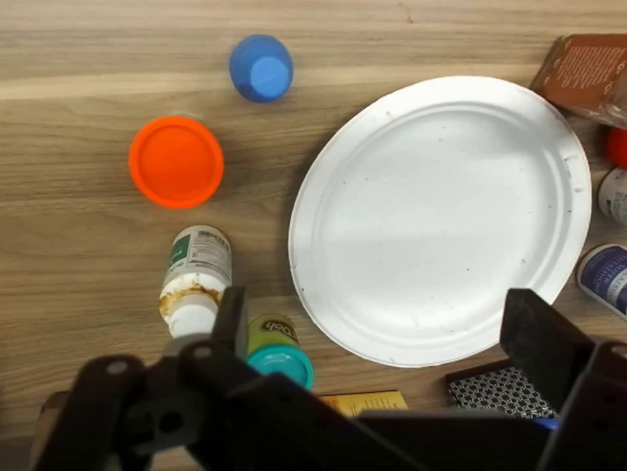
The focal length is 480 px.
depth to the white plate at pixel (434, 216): 359 millimetres
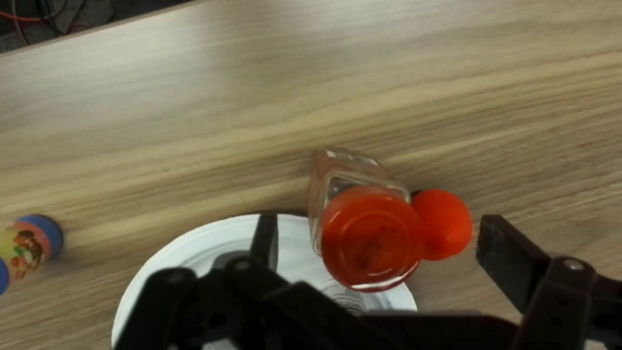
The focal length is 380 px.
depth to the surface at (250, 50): 235 millimetres
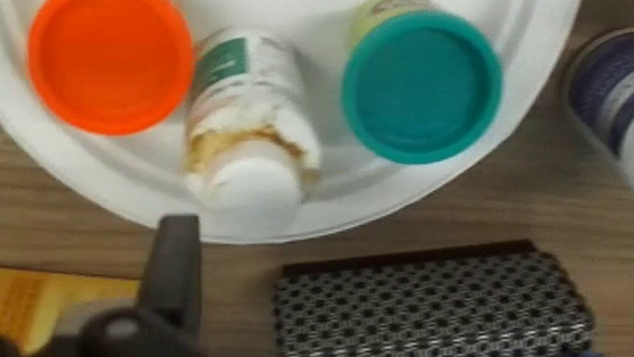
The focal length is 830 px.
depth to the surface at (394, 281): 335 millimetres
